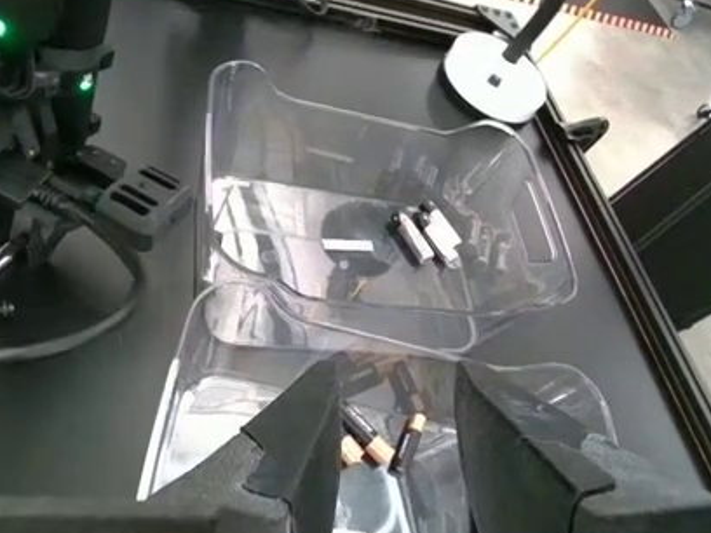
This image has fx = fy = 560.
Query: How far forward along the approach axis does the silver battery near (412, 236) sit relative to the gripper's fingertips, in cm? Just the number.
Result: 36.2
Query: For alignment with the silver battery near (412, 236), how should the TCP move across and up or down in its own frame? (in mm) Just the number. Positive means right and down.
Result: [47, 67]
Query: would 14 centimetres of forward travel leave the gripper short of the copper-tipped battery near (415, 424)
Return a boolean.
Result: true
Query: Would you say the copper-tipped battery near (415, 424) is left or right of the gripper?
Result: right
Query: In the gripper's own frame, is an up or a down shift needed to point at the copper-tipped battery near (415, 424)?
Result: down
